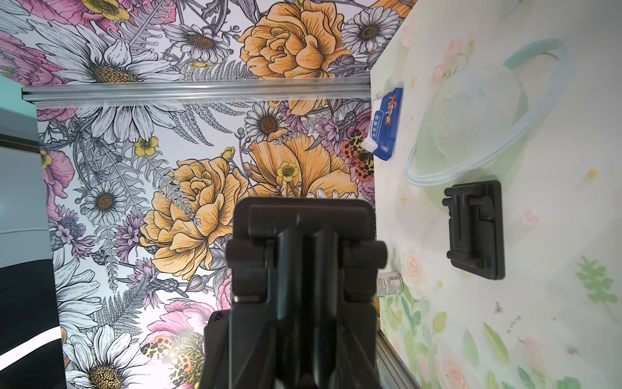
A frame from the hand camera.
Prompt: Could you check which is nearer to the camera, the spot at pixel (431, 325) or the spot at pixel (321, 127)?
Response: the spot at pixel (431, 325)

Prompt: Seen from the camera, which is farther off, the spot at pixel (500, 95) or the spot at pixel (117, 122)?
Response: the spot at pixel (117, 122)

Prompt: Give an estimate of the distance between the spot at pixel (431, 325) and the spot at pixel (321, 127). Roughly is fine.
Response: about 54 centimetres

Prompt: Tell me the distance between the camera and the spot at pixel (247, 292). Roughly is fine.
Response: about 9 centimetres

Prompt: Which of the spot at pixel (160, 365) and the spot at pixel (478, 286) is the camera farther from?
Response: the spot at pixel (160, 365)

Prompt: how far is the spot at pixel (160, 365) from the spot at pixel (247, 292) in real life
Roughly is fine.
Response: about 82 centimetres

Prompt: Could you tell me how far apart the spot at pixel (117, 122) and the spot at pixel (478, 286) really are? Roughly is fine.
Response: about 90 centimetres

